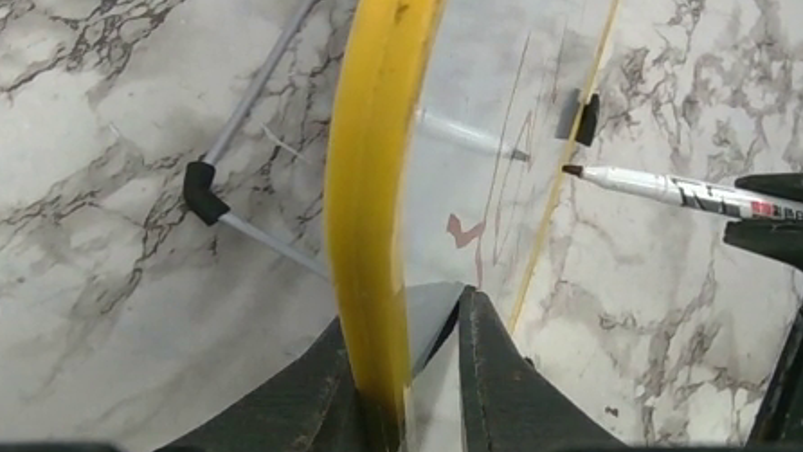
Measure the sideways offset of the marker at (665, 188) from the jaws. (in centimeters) Estimate: 7.8 cm to the right.
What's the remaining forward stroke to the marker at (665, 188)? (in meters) 0.092 m more.
